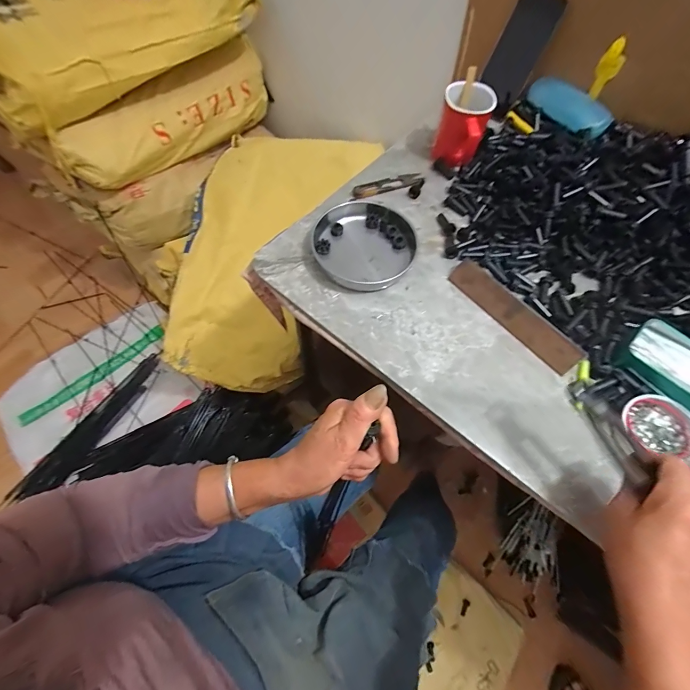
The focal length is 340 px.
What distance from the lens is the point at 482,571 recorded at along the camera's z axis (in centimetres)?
102.7

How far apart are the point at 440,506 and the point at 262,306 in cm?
63.9

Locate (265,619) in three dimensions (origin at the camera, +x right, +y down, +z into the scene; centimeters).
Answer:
(-8.7, 30.2, 37.6)

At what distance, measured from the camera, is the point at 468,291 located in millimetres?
457

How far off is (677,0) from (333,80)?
91.7 cm

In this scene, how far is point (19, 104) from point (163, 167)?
0.29 meters

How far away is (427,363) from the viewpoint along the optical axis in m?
0.41

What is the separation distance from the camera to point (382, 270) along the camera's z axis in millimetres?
479

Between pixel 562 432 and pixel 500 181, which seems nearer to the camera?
pixel 562 432

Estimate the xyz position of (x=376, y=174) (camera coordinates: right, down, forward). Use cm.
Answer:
(5.3, -28.7, 57.6)

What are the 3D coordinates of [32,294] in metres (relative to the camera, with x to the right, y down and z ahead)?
(-1.415, -0.228, 1.552)

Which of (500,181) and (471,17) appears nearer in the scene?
(500,181)

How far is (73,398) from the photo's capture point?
4.107 ft

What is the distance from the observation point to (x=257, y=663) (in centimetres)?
32.9

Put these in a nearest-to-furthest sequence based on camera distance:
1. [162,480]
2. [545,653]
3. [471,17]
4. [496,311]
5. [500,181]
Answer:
[162,480]
[496,311]
[500,181]
[471,17]
[545,653]

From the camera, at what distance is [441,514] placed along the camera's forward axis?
63.5 cm

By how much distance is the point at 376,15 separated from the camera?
101.0 cm

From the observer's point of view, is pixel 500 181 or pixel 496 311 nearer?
pixel 496 311

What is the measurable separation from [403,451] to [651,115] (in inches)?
35.30

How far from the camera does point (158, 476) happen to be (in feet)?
1.06

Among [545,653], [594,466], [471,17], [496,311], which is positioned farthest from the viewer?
[545,653]

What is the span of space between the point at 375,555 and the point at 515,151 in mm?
697

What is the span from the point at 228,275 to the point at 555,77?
32.54 inches
